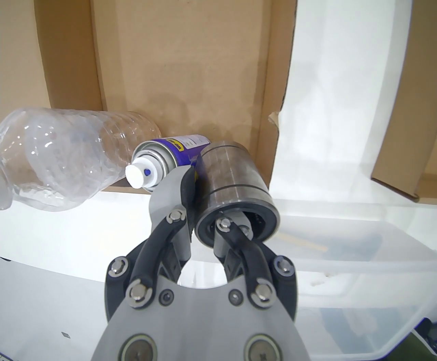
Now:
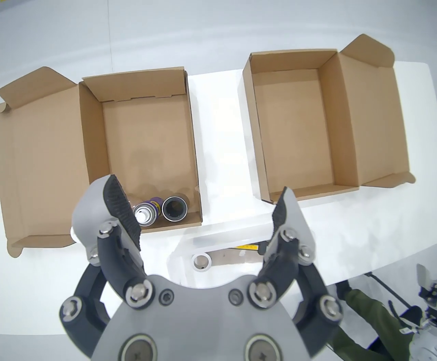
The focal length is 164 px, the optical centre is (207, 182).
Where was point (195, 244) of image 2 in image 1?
hidden
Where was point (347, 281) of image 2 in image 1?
hidden
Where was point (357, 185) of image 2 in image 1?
out of view
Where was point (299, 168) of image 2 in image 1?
out of view
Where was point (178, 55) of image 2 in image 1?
out of view
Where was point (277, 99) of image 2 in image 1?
out of view
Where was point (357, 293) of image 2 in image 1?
hidden
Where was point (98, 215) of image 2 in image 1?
moved
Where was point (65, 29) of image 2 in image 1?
out of view
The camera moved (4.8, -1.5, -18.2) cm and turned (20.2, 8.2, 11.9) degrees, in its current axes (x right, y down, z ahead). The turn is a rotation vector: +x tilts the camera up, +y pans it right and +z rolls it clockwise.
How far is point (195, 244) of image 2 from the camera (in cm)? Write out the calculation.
Match in image 1: hidden, so can't triangulate
Depth ≈ 39.7 cm
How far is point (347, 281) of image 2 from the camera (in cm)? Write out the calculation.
Match in image 1: hidden, so can't triangulate
Depth ≈ 112.9 cm
